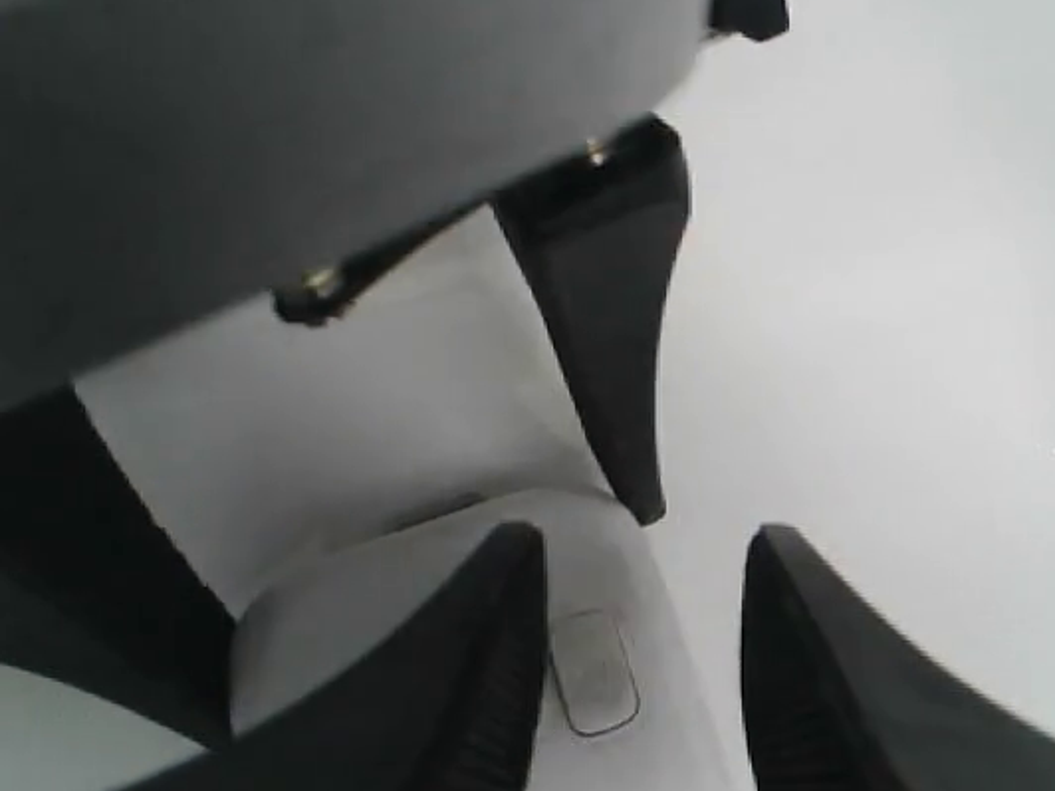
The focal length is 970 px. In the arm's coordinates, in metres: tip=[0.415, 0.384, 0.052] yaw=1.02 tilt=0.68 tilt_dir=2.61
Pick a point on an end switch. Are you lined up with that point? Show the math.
End switch: pixel (595, 671)
Where the gripper would land if it went straight down: (639, 655)
Gap right in the image ≈ -0.007 m
Gap up in the image ≈ -0.002 m
Image right, in the arm's axes = (cos(yaw), sin(yaw)) = (cos(1.02), sin(1.02)) = (0.523, 0.852)
Image up, in the arm's axes = (-sin(yaw), cos(yaw)) = (-0.852, 0.523)
Move = gap right × image right + gap up × image up = -0.007 × (0.523, 0.852) + (-0.002) × (-0.852, 0.523) = (-0.002, -0.007) m
Target = tip + move = (0.415, 0.384) + (-0.002, -0.007) = (0.413, 0.377) m
Length of the move = √((-0.002)² + (-0.007)²) = 0.007 m
Lined up (within 0.02 m)? 0.007 < 0.02, so yes
